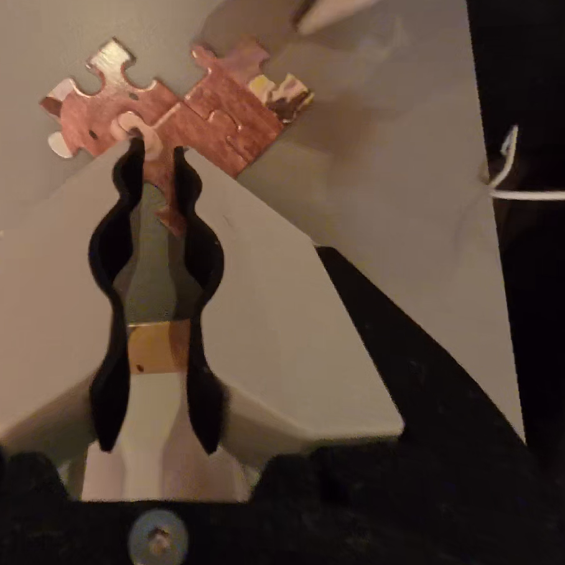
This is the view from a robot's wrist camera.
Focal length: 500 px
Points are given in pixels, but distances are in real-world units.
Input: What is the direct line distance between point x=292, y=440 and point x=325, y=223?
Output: approximately 10.8 centimeters
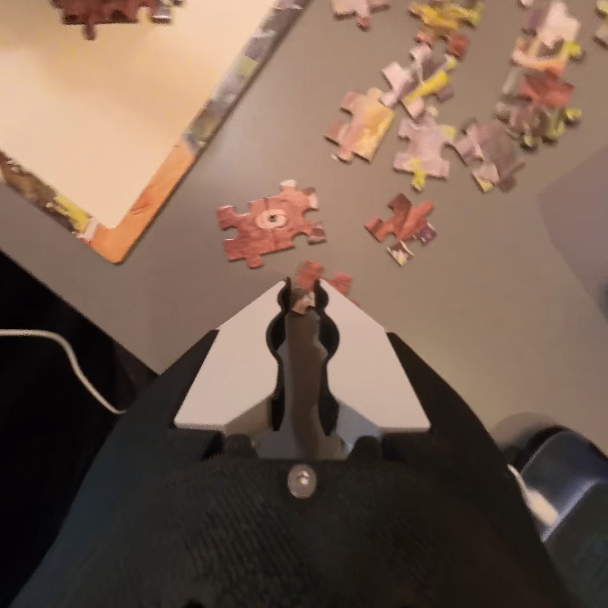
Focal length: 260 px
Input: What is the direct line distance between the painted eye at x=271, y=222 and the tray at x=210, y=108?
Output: approximately 8.0 centimeters
